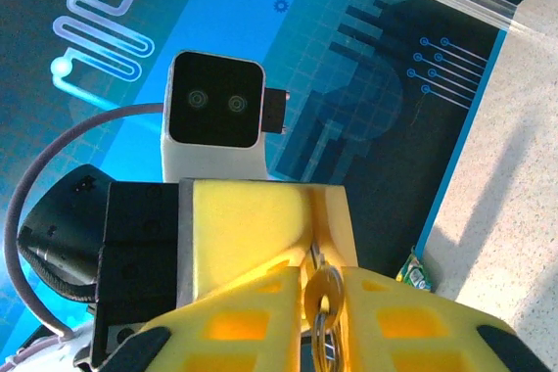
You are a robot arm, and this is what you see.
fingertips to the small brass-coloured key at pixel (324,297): 0.010 m
